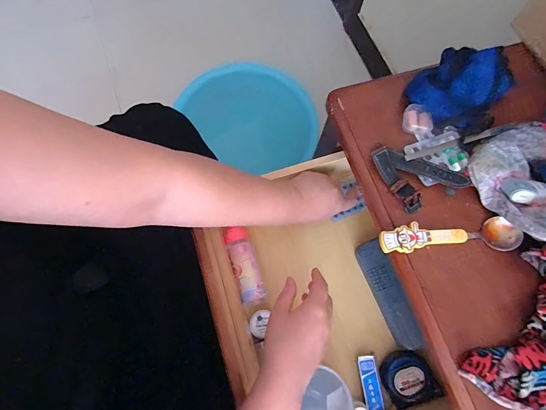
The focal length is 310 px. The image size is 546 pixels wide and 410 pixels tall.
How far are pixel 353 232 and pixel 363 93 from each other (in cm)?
21.4

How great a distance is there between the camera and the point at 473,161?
365 millimetres

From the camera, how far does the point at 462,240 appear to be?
1.158 feet

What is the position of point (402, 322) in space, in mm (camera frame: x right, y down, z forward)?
(181, 163, 438)

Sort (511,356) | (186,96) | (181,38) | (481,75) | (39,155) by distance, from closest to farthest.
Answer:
1. (39,155)
2. (511,356)
3. (481,75)
4. (186,96)
5. (181,38)

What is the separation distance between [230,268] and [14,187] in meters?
0.324

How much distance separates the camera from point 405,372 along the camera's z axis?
0.429 metres

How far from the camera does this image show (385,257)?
18.33 inches

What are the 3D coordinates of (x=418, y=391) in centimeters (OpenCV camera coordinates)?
(19.6, 25.1, 42.3)

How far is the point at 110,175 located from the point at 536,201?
42.2cm

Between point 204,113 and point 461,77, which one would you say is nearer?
point 461,77

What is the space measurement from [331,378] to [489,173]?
330mm

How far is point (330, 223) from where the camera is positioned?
20.34 inches

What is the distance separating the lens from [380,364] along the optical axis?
45.2 cm

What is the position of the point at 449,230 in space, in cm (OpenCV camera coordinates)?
(20.0, 2.9, 35.6)

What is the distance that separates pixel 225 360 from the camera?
1.187 ft

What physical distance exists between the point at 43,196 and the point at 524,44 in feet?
2.028

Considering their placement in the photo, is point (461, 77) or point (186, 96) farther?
point (186, 96)

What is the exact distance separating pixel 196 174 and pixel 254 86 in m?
0.712

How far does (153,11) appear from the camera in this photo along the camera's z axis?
4.174 feet

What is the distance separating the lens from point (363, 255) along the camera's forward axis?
478 mm

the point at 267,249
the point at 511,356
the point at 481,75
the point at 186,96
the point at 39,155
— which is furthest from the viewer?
the point at 186,96

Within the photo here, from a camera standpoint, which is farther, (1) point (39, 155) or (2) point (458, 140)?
(2) point (458, 140)
